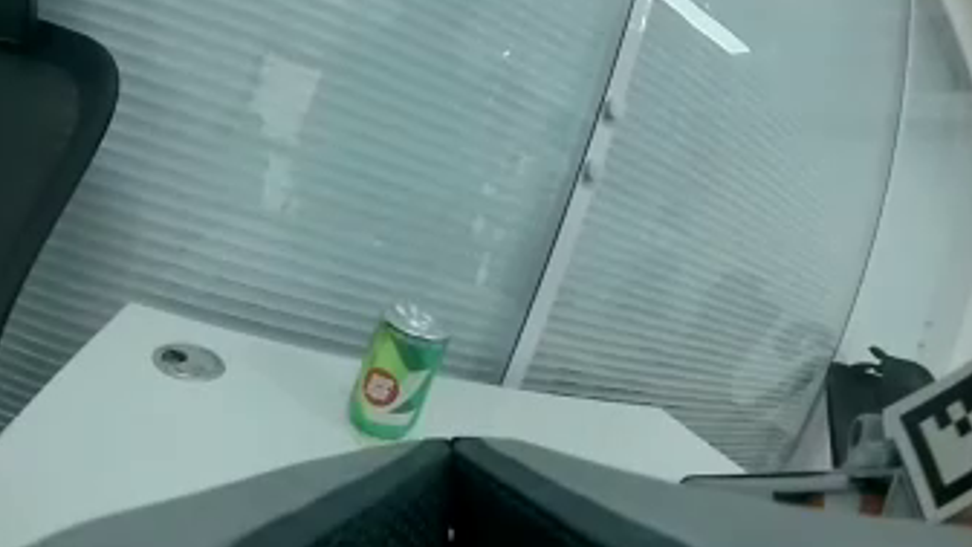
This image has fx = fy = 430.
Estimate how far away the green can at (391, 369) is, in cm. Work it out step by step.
True size ≈ 5.9 cm
Edges: (366, 359), (430, 386)
Apparent size = √((430 - 366)² + (386 - 359)²) = 69 px
Distance = focal length × true size / apparent size = 430 × 5.9 / 69 = 36.8 cm
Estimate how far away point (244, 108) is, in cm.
47.4
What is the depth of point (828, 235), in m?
0.898
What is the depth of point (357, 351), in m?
0.571
